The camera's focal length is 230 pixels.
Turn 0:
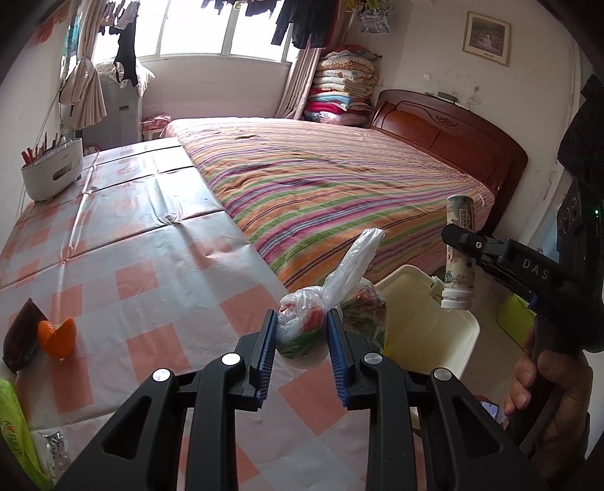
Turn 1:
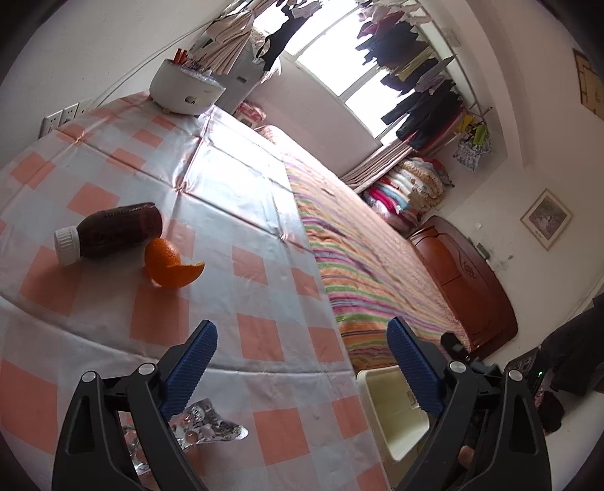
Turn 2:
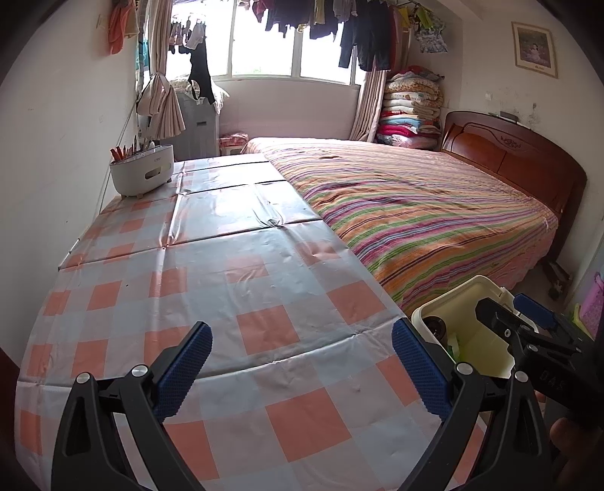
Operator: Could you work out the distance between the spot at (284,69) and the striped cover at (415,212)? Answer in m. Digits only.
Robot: 2.641
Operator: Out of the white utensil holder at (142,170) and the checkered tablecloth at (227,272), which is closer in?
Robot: checkered tablecloth
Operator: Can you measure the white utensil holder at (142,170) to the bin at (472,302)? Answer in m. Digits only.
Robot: 0.822
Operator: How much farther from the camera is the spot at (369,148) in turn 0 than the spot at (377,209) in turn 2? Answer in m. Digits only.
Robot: 0.664
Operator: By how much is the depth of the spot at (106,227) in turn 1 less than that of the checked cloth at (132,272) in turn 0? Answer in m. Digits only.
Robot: 0.097
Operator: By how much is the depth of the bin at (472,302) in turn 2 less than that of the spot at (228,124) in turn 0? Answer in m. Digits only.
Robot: 0.685
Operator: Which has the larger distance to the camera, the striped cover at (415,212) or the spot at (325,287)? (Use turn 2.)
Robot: striped cover at (415,212)
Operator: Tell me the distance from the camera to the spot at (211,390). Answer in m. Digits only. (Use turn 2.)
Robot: 0.176
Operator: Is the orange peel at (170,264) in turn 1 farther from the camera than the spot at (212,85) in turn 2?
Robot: no
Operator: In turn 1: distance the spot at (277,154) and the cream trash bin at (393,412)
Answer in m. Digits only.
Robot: 0.937
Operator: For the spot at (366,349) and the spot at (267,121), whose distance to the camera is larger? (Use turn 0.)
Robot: spot at (267,121)
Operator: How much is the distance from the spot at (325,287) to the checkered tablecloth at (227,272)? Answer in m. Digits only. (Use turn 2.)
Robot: 0.137
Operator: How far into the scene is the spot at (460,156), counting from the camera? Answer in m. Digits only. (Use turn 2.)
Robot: 1.812
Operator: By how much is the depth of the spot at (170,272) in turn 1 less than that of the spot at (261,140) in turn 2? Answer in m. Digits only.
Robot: 1.138
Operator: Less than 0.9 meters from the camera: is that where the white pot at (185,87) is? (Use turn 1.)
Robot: yes
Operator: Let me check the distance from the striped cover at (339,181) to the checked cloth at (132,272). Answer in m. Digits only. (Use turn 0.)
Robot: 0.497
